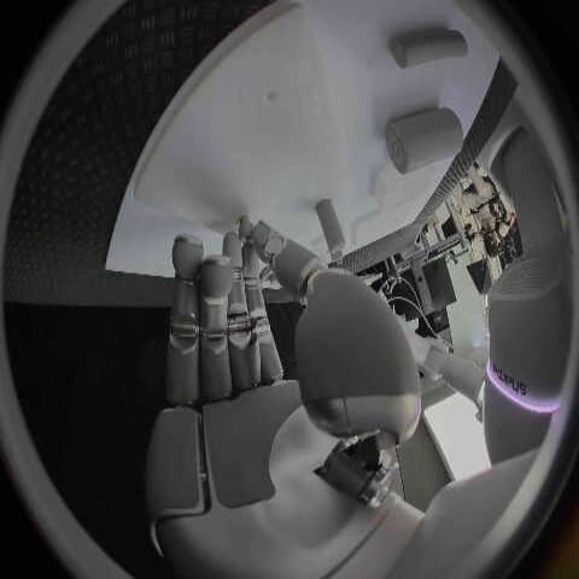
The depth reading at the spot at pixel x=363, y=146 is 4 inches.
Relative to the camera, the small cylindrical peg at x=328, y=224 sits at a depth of 5 inches.
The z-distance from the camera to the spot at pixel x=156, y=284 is 7 inches.
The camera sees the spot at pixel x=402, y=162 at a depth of 3 inches.
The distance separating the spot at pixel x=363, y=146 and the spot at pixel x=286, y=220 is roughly 3 inches.
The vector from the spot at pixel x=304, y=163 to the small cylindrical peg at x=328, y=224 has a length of 2 inches.
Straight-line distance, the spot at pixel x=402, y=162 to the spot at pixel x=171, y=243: 8 inches.
